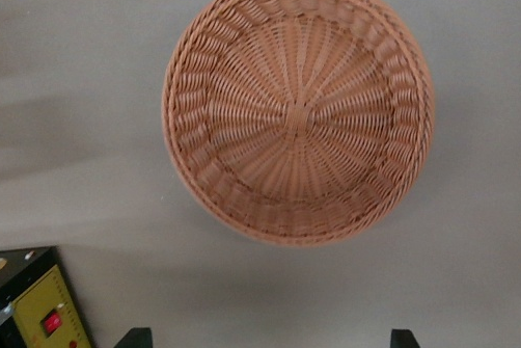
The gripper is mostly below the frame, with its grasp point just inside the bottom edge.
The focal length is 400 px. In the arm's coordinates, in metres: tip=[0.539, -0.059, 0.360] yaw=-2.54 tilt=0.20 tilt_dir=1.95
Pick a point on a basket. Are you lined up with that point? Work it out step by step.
Basket: at (297, 107)
Going straight down, the gripper lands at: (305, 148)
Error right in the picture: about -0.008 m
Error up in the picture: about 0.049 m
Picture right, in the arm's axes = (cos(yaw), sin(yaw)) = (cos(-2.54), sin(-2.54)) = (-0.824, -0.566)
Picture up, in the arm's axes = (-sin(yaw), cos(yaw)) = (0.566, -0.824)
Move = error right * picture right + error up * picture up = -0.008 * (-0.824, -0.566) + 0.049 * (0.566, -0.824) = (0.034, -0.036) m
New position = tip + move = (0.539, -0.059) + (0.034, -0.036) = (0.573, -0.095) m
Distance to move = sqrt(0.034^2 + (-0.036)^2) = 0.050 m
Lined up (within 0.02 m)? 0.050 >= 0.02, so no
